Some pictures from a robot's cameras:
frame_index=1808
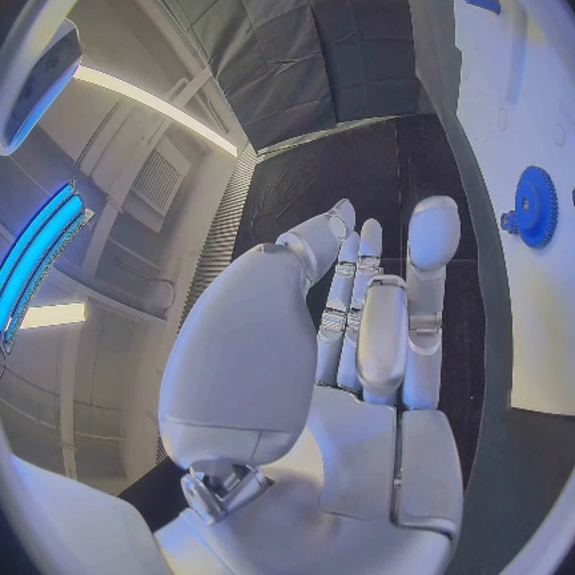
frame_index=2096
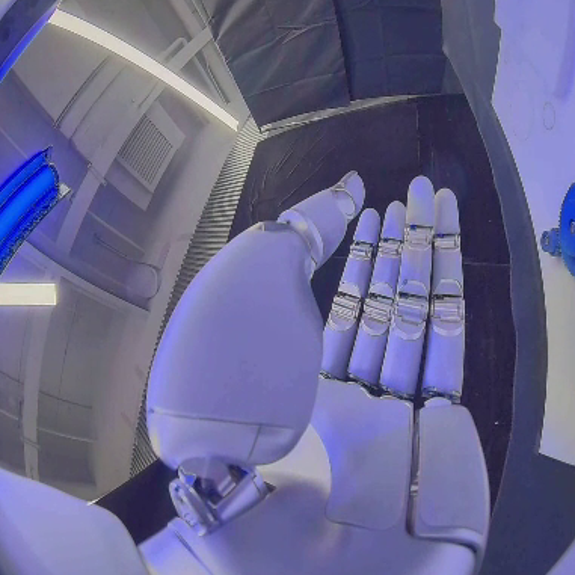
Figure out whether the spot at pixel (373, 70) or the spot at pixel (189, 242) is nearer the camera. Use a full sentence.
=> Checking the spot at pixel (189, 242) against the spot at pixel (373, 70), the one with less depth is the spot at pixel (373, 70).
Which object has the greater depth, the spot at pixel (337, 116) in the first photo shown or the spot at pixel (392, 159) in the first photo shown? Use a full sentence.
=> Of the spot at pixel (337, 116) in the first photo shown and the spot at pixel (392, 159) in the first photo shown, the more remote from the camera is the spot at pixel (337, 116) in the first photo shown.
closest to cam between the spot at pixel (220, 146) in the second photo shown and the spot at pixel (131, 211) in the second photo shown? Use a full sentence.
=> Comparing the spot at pixel (220, 146) in the second photo shown with the spot at pixel (131, 211) in the second photo shown, the nearer to the camera is the spot at pixel (131, 211) in the second photo shown.
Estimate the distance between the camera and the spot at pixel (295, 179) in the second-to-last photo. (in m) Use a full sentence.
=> As far as I can tell, the spot at pixel (295, 179) in the second-to-last photo is 1.159 m from the camera.
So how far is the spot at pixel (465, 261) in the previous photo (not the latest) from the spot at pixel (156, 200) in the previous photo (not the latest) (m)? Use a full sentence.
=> From the spot at pixel (465, 261) in the previous photo (not the latest) to the spot at pixel (156, 200) in the previous photo (not the latest) it is 2.381 m.
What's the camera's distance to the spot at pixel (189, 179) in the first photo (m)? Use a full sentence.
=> Along the camera's viewing axis, the spot at pixel (189, 179) in the first photo is 1.746 m out.
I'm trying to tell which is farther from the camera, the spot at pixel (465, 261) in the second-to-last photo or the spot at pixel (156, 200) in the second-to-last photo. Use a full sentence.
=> Of the spot at pixel (465, 261) in the second-to-last photo and the spot at pixel (156, 200) in the second-to-last photo, the one farther from the camera is the spot at pixel (156, 200) in the second-to-last photo.
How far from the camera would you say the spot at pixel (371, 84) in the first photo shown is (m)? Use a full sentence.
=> The spot at pixel (371, 84) in the first photo shown is at a depth of 0.773 m.
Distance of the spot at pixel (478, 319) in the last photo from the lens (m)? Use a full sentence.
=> The spot at pixel (478, 319) in the last photo sits 0.524 m from the camera.
